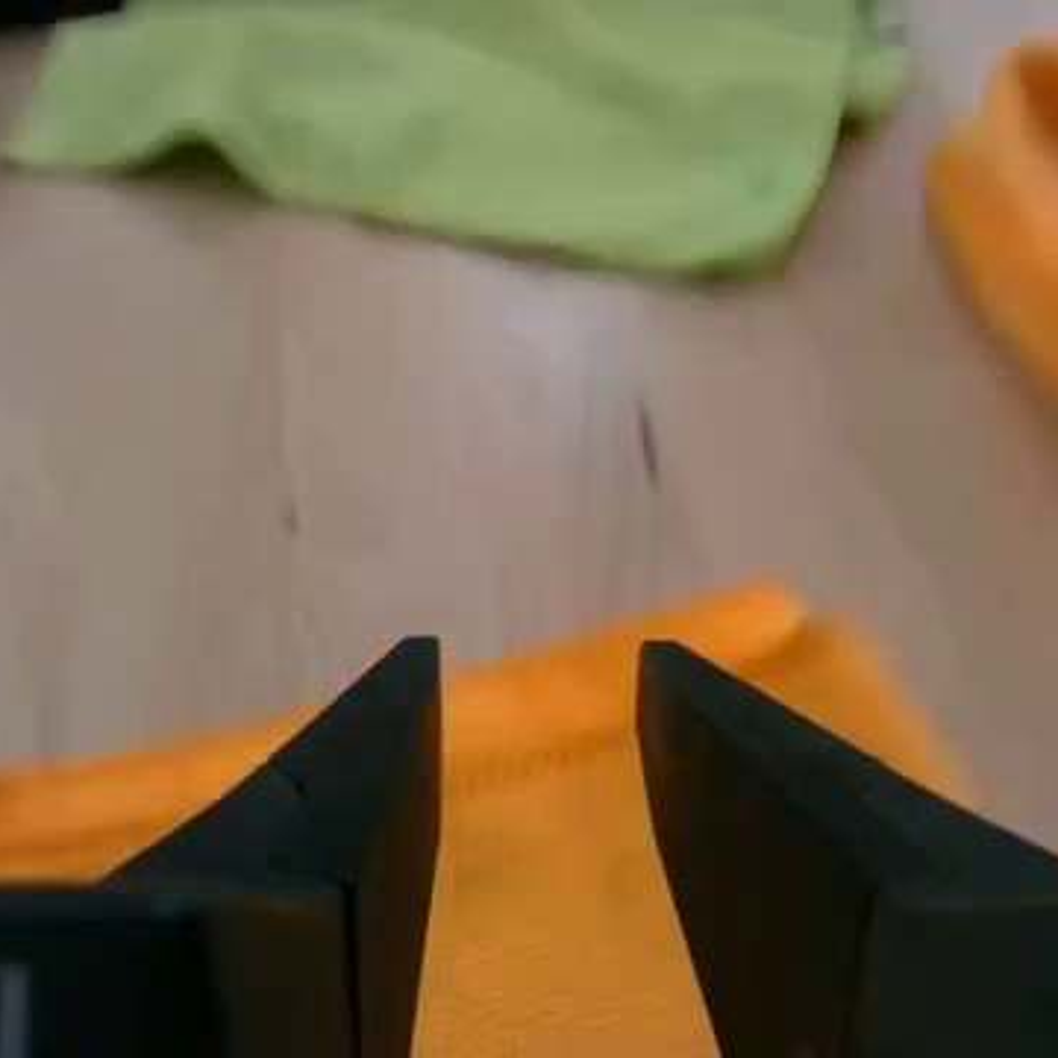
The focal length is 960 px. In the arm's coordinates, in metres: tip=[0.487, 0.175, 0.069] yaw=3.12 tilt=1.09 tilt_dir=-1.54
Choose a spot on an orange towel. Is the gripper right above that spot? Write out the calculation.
Orange towel: at (556, 965)
Where the gripper would land: (548, 925)
Gap right in the image ~ 0.001 m
Gap up in the image ~ -0.006 m
Image right, in the arm's axes = (cos(yaw), sin(yaw)) = (cos(3.12), sin(3.12)) = (-1.000, 0.022)
Image up, in the arm's axes = (-sin(yaw), cos(yaw)) = (-0.022, -1.000)
Move = gap right * image right + gap up * image up = 0.001 * (-1.000, 0.022) + (-0.006) * (-0.022, -1.000) = (-0.001, 0.006) m
Goal = tip + move = (0.487, 0.175) + (-0.001, 0.006) = (0.486, 0.181) m
Length of the move = sqrt((-0.001)**2 + 0.006**2) = 0.006 m
Lined up (within 0.02 m)? 0.006 < 0.02, so yes
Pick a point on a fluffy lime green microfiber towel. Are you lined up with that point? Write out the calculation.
Fluffy lime green microfiber towel: at (609, 130)
Where the gripper would land: (548, 925)
Gap right in the image ~ 0.037 m
Gap up in the image ~ 0.260 m
Image right, in the arm's axes = (cos(yaw), sin(yaw)) = (cos(3.12), sin(3.12)) = (-1.000, 0.022)
Image up, in the arm's axes = (-sin(yaw), cos(yaw)) = (-0.022, -1.000)
Move = gap right * image right + gap up * image up = 0.037 * (-1.000, 0.022) + 0.260 * (-0.022, -1.000) = (-0.043, -0.259) m
Goal = tip + move = (0.487, 0.175) + (-0.043, -0.259) = (0.444, -0.084) m
Length of the move = sqrt((-0.043)**2 + (-0.259)**2) = 0.263 m
Lined up (within 0.02 m)? 0.263 >= 0.02, so no
